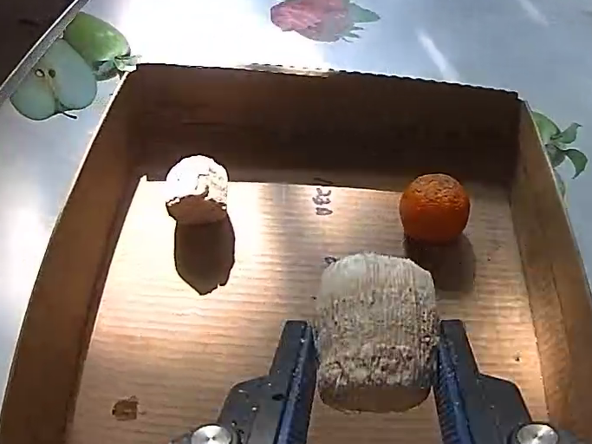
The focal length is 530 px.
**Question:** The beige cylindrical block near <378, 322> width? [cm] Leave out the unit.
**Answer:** 2.5

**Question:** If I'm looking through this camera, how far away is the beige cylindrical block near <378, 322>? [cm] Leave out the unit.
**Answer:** 10.7

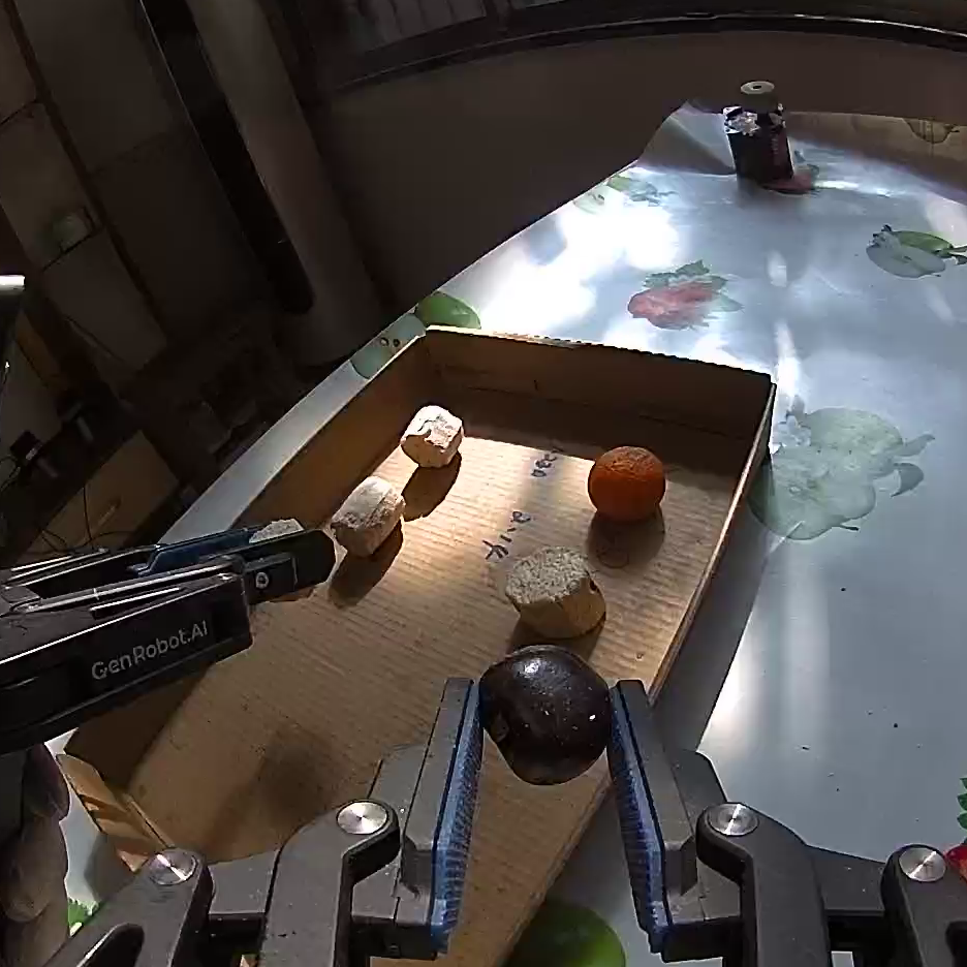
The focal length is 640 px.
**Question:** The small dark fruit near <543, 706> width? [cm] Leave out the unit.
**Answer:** 2.4

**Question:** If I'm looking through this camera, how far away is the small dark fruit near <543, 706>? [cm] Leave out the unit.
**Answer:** 11.4

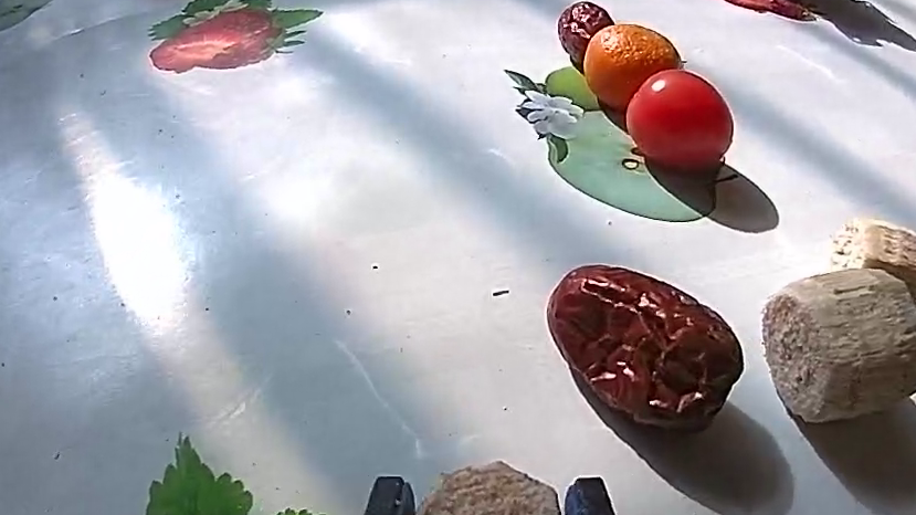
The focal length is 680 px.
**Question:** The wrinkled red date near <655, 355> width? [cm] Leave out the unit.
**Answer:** 2.8

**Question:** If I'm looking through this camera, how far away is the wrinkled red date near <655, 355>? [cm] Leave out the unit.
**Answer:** 12.9

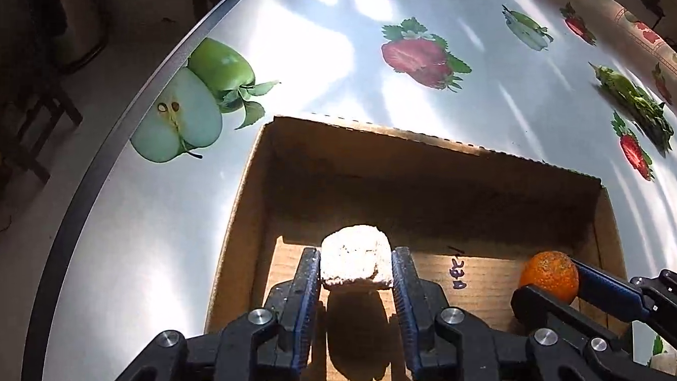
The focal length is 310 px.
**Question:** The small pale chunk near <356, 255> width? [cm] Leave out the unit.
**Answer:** 2.4

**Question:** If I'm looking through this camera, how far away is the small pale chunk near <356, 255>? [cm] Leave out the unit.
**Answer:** 10.0

